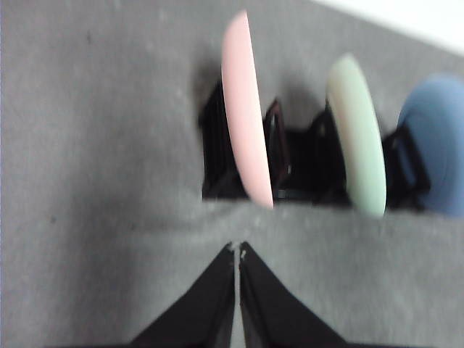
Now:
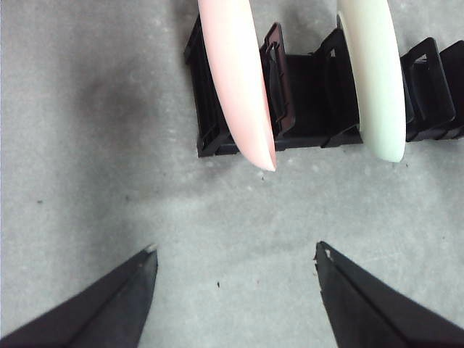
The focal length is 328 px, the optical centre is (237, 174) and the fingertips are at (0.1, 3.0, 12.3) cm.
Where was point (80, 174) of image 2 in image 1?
[95, 201]
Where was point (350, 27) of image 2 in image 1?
[337, 104]
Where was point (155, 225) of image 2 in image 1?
[155, 254]
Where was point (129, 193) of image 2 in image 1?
[135, 223]
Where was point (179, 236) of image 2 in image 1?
[176, 267]
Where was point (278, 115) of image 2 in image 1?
[275, 172]
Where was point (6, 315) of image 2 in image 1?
[3, 322]
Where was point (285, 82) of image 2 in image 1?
[283, 142]
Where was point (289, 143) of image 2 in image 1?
[284, 197]
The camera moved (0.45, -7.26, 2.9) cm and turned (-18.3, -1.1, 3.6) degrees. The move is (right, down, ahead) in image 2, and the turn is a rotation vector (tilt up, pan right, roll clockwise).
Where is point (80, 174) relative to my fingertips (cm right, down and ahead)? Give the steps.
In image 1: (95, 201)
Lens distortion: small
With the camera's turn undone = (95, 201) rotated by (18.3, 1.1, -3.6) degrees = (98, 104)
Disparity in y = 104 - 174 = -70 px
Pixels from centre = 104 - 174 = -70 px
Depth = (focal length × move down - pixels from centre × move ahead) / disparity = (328 × (-7.26) - (-70) × 2.9) / (-70) = (-2381.28 - (-203)) / (-70) = -2178.28 / (-70) = 31.1 cm
Right of the camera ≈ -14.7 cm
Down from the camera ≈ 0.0 cm
Offset = (right, down, depth) - fingertips = (-14.7, 0.0, 31.1) - (0.1, 3.0, 12.3) = (-14.8, -3.0, 18.8) cm
Between the fingers? no
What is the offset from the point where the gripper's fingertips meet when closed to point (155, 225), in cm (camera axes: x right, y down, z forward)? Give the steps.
In image 1: (155, 254)
Lens distortion: small
With the camera's turn undone = (155, 254) rotated by (18.3, 1.1, -3.6) degrees = (166, 152)
Disparity in y = 152 - 225 = -73 px
Pixels from centre = 152 - 174 = -22 px
Depth = (focal length × move down - pixels from centre × move ahead) / disparity = (328 × (-7.26) - (-22) × 2.9) / (-73) = (-2381.28 - (-63.8)) / (-73) = -2317.48 / (-73) = 31.7 cm
Right of the camera = (x - centre x) × depth / focal length = (155 - 237) × 31.7 / 328 = -7.9 cm
Down from the camera = (y - centre y) × depth / focal length = (225 - 174) × 31.7 / 328 = 4.9 cm
Offset = (right, down, depth) - fingertips = (-7.9, 4.9, 31.7) - (0.1, 3.0, 12.3) = (-8.0, 1.9, 19.4) cm
Between the fingers? no
